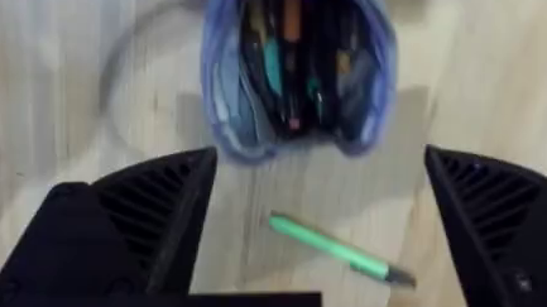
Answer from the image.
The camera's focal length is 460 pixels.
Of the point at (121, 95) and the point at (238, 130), the point at (121, 95) is lower.
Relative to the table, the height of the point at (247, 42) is 3.3 cm.
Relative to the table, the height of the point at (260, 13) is 3.7 cm.
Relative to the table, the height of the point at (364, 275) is 0.0 cm.
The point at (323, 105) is 4.3 cm above the table.
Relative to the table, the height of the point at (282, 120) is 4.2 cm.
